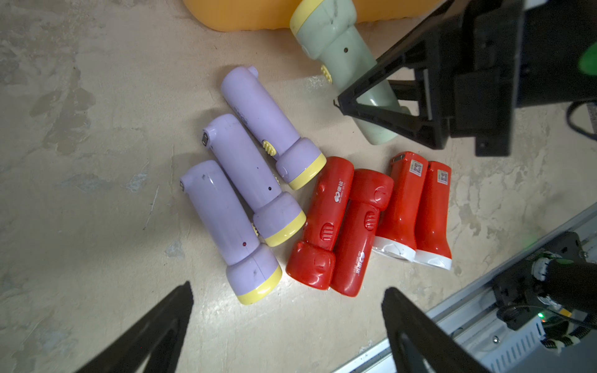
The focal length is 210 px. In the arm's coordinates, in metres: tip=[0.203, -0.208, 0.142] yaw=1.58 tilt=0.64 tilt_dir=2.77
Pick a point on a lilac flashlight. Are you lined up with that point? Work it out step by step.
Lilac flashlight: at (299, 157)
Going straight down, the gripper lands at: (263, 257)
Offset right in the picture ≈ 0.032 m
Offset up in the picture ≈ 0.083 m
Picture right, in the arm's axes = (cos(yaw), sin(yaw)) = (cos(1.58), sin(1.58)) = (-0.009, 1.000)
Picture up, in the arm's axes = (-sin(yaw), cos(yaw)) = (-1.000, -0.009)
Move = offset right · picture right + offset up · picture up = 0.032 · (-0.009, 1.000) + 0.083 · (-1.000, -0.009) = (-0.083, 0.031) m
Goal = tip + move = (0.203, -0.208) + (-0.083, 0.031) = (0.120, -0.177) m
Distance to move = √((-0.083)² + 0.031²) = 0.089 m
Lined up (within 0.02 m)? 0.089 ≥ 0.02, so no
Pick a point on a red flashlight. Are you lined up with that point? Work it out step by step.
Red flashlight: at (372, 184)
Going straight down, the gripper lands at: (263, 257)
Offset right in the picture ≈ 0.109 m
Offset up in the picture ≈ 0.061 m
Picture right, in the arm's axes = (cos(yaw), sin(yaw)) = (cos(1.58), sin(1.58)) = (-0.009, 1.000)
Picture up, in the arm's axes = (-sin(yaw), cos(yaw)) = (-1.000, -0.009)
Move = offset right · picture right + offset up · picture up = 0.109 · (-0.009, 1.000) + 0.061 · (-1.000, -0.009) = (-0.062, 0.108) m
Goal = tip + move = (0.203, -0.208) + (-0.062, 0.108) = (0.141, -0.100) m
Distance to move = √((-0.062)² + 0.108²) = 0.125 m
Lined up (within 0.02 m)? 0.125 ≥ 0.02, so no
